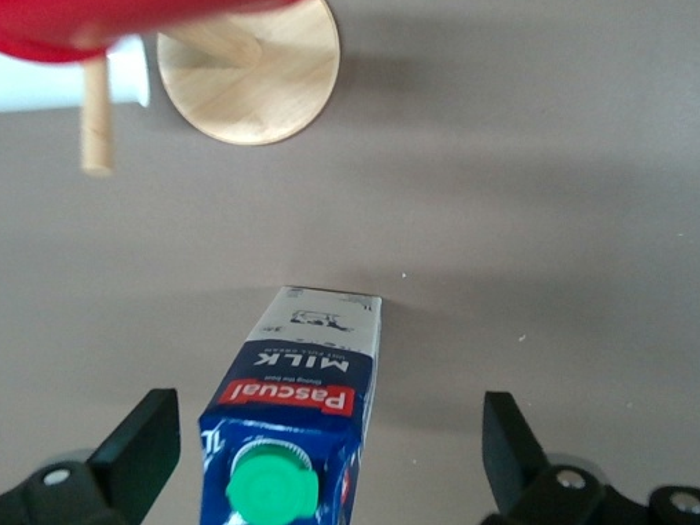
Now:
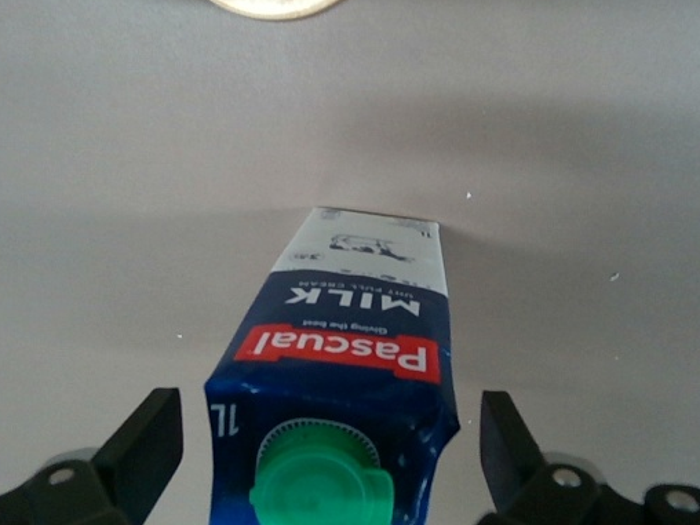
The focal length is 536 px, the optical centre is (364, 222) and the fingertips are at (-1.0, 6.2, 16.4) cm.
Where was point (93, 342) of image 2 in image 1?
[97, 398]
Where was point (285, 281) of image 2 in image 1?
[255, 348]
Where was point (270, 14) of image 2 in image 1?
[247, 141]
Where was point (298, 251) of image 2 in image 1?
[266, 324]
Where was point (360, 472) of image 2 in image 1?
[297, 473]
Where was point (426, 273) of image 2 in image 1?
[360, 340]
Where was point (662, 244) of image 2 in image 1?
[556, 311]
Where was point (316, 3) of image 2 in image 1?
[282, 133]
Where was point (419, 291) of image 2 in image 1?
[351, 354]
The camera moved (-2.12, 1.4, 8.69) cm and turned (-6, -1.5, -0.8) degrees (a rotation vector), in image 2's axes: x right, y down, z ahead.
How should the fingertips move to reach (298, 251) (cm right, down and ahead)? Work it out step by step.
In image 1: (266, 324)
Lens distortion: small
Without the rotation = (266, 324) rotated by (6, 1.5, 0.8) degrees = (281, 265)
Shift in x = 281 − 298 = -17 px
Pixels from centre = 281 − 364 = -83 px
Depth = (focal length × move right − pixels from centre × move ahead) ÷ shift = (536 × (-2.12) − (-83) × 8.69) ÷ (-17) = (-1136.32 − (-721.27)) ÷ (-17) = -415.05 ÷ (-17) = 24.4 cm
Right of the camera = (x − centre x) × depth ÷ focal length = (298 − 364) × 24.4 ÷ 536 = -3.0 cm
Down from the camera = (y − centre y) × depth ÷ focal length = (251 − 222) × 24.4 ÷ 536 = 1.3 cm
Offset = (right, down, depth) − fingertips = (-3.0, 1.3, 24.4) − (-1.0, 6.2, 16.4) = (-2.0, -4.9, 8.0) cm
Would the fingertips close on that exact spot? no
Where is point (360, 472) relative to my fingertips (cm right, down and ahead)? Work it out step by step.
In image 1: (297, 473)
Lens distortion: small
Without the rotation = (297, 473) rotated by (6, 1.5, 0.8) degrees = (311, 406)
Shift in y = 406 − 472 = -66 px
Pixels from centre = 406 − 222 = 184 px
Depth = (focal length × move down − pixels from centre × move ahead) ÷ shift = (536 × 1.4 − 184 × 8.69) ÷ (-66) = (750.4 − 1598.96) ÷ (-66) = -848.56 ÷ (-66) = 12.9 cm
Right of the camera = (x − centre x) × depth ÷ focal length = (360 − 364) × 12.9 ÷ 536 = -0.1 cm
Down from the camera = (y − centre y) × depth ÷ focal length = (472 − 222) × 12.9 ÷ 536 = 6.0 cm
Offset = (right, down, depth) − fingertips = (-0.1, 6.0, 12.9) − (-1.0, 6.2, 16.4) = (0.9, -0.2, -3.5) cm
Would the fingertips close on that exact spot? maybe
